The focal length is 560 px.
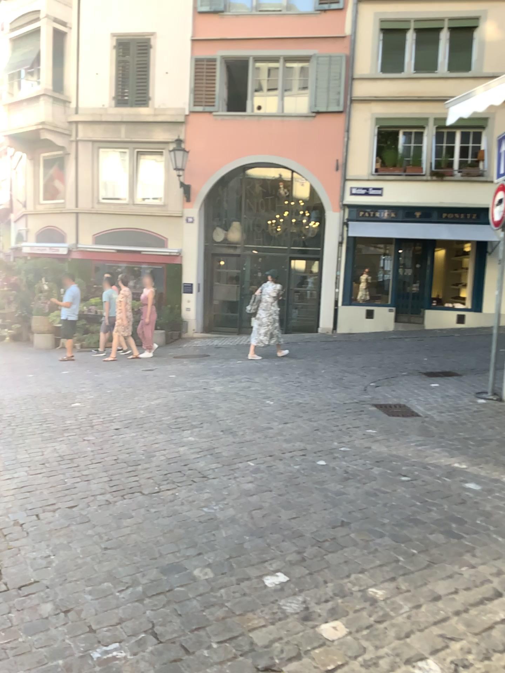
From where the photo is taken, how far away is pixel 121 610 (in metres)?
2.27

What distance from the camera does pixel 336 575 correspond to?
250 cm

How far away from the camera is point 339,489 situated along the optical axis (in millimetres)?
3637

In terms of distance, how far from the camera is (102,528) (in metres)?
3.08

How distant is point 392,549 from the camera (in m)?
2.77

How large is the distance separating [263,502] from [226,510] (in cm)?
25

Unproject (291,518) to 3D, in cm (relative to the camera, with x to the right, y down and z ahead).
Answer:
(23, 108, 317)

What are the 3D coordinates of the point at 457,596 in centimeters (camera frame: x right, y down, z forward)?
(86, 111, 231)

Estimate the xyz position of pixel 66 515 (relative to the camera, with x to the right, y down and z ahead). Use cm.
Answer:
(-110, 110, 328)

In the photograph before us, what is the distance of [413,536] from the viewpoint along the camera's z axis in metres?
2.92

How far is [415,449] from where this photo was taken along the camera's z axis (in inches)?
179

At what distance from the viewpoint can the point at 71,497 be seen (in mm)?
3568

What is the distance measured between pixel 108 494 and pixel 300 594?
1690mm

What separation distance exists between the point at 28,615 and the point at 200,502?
1.33 m

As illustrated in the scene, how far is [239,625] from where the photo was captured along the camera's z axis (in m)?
2.14
